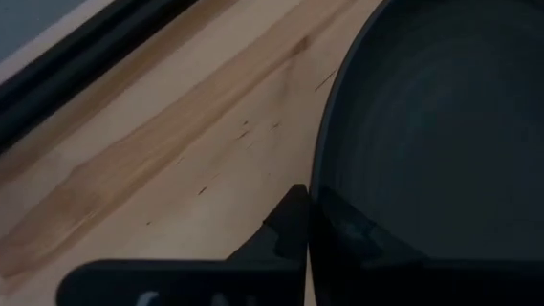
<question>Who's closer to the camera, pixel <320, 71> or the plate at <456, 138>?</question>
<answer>Between pixel <320, 71> and the plate at <456, 138>, the lens is nearest to the plate at <456, 138>.</answer>
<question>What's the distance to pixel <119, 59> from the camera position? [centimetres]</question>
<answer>The distance between the lens and pixel <119, 59> is 18.0 centimetres.</answer>
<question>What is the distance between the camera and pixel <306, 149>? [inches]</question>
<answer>Pixel <306, 149> appears at a camera distance of 7.6 inches.</answer>
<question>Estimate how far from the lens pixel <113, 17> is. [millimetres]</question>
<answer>Looking through the camera, pixel <113, 17> is about 167 millimetres away.</answer>
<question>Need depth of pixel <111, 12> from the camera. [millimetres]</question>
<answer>From the lens, pixel <111, 12> is about 167 millimetres away.</answer>
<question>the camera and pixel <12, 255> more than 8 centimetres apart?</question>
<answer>Yes</answer>
